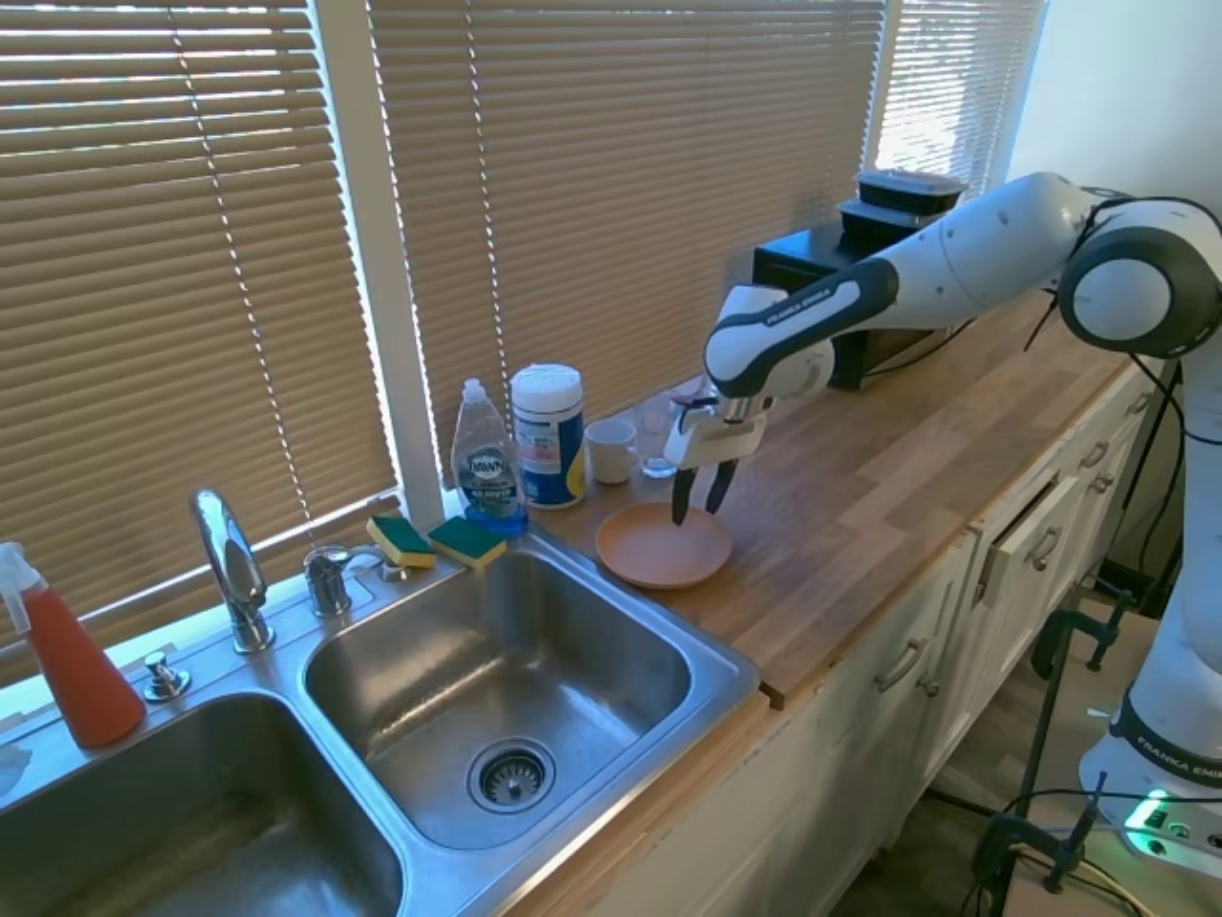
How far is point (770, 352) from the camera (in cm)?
87.4
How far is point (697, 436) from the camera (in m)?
1.03
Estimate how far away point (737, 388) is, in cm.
91.3
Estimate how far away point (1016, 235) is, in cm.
71.6
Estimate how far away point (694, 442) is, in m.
1.03
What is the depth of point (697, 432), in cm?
102.7
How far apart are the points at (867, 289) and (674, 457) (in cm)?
34.5
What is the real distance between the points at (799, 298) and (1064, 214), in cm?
25.9
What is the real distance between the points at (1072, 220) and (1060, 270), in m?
0.05
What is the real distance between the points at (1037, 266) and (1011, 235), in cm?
4.0
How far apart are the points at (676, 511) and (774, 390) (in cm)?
25.3
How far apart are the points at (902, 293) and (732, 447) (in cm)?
38.1
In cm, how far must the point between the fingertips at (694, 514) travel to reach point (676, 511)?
5.2
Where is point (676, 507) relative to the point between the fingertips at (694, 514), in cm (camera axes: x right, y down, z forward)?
-2.9, -1.4, -4.4
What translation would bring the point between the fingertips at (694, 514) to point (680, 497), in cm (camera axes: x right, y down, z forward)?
-2.5, -2.8, -5.5
